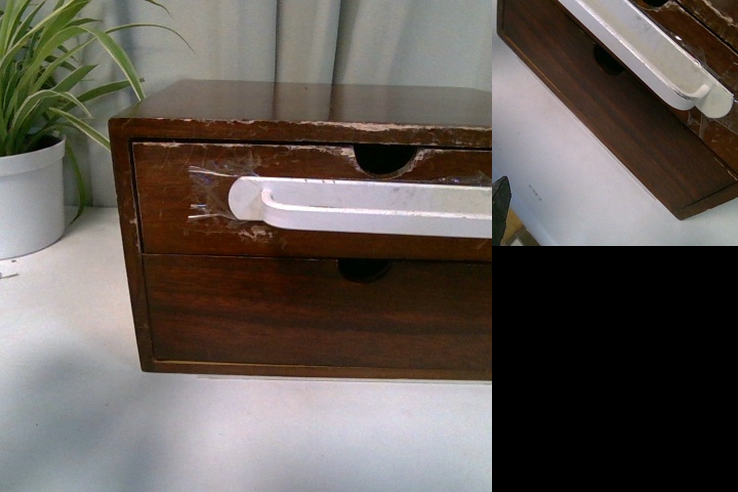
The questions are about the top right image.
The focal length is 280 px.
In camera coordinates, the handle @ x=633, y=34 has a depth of 9.2in.
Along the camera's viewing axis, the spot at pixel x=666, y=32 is 8.7in out.
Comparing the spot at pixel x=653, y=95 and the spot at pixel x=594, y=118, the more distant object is the spot at pixel x=594, y=118.
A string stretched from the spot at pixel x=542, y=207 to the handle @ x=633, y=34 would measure 7.7in.
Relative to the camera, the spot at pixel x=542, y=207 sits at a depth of 11.5in.
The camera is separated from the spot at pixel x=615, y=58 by 10.5in.
